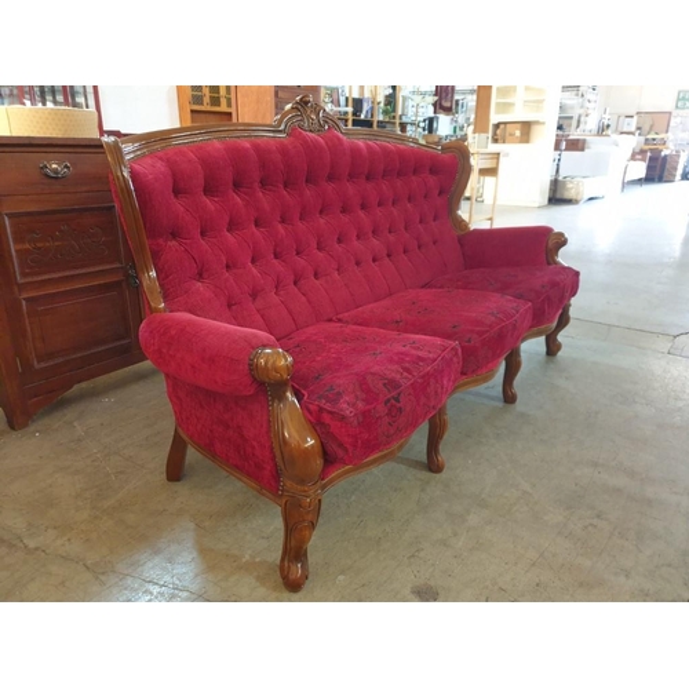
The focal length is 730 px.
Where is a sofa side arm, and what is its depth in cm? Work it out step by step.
Location: (203, 352)
Edges: (139, 332), (250, 364)
Size in the image = √((250 - 139)² + (364 - 332)²) = 116 px
True size ≈ 27.1 cm
Distance from the camera = focal length · true size / size in the image = 730 · 27.1 / 116 = 170.5 cm
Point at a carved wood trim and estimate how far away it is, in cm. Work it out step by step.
Location: (134, 223)
Edges: (109, 137), (159, 312)
Size in the image = √((159 - 109)² + (312 - 137)²) = 182 px
True size ≈ 48.1 cm
Distance from the camera = focal length · true size / size in the image = 730 · 48.1 / 182 = 192.9 cm
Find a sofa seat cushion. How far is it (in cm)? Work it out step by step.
Location: (454, 321)
Edges: (339, 316), (525, 331)
Size in the image = √((525 - 339)² + (331 - 316)²) = 187 px
True size ≈ 59.9 cm
Distance from the camera = focal length · true size / size in the image = 730 · 59.9 / 187 = 233.8 cm
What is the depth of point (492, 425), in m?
2.56
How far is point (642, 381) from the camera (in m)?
2.92
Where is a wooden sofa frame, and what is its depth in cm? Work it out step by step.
Location: (277, 361)
Edges: (232, 126), (302, 584)
Size in the image = √((302 - 232)² + (584 - 126)²) = 463 px
True size ≈ 112.1 cm
Distance from the camera = focal length · true size / size in the image = 730 · 112.1 / 463 = 176.7 cm
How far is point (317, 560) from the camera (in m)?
1.90
